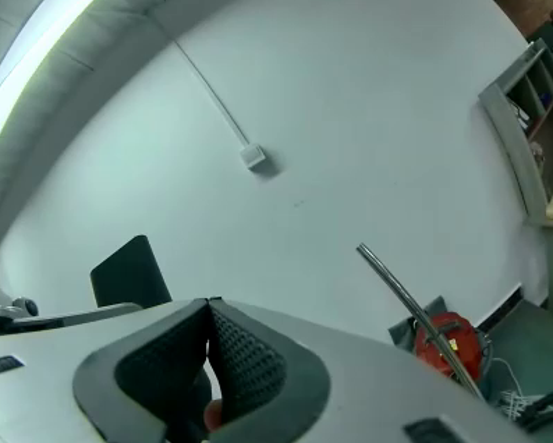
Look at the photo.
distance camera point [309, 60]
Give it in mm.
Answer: approx. 824 mm
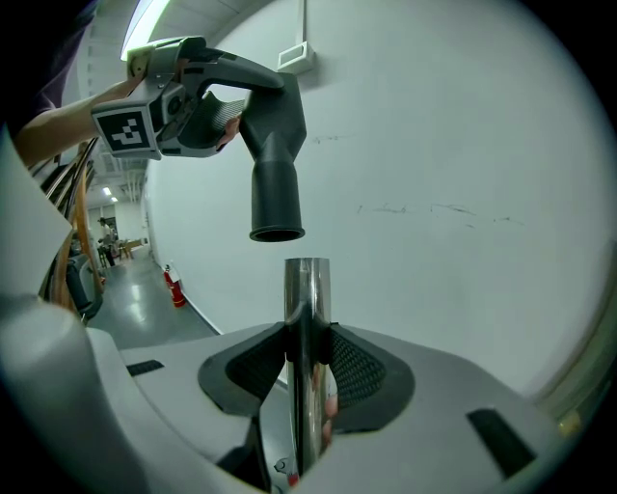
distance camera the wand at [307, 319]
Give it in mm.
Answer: approx. 95 mm
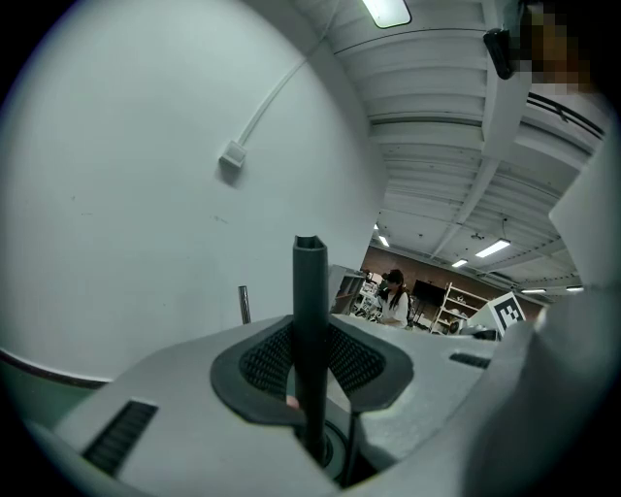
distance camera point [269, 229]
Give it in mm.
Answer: approx. 766 mm
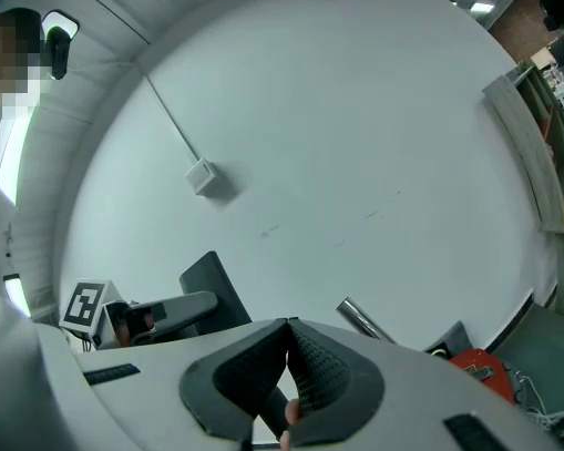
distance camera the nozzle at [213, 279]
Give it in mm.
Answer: approx. 219 mm
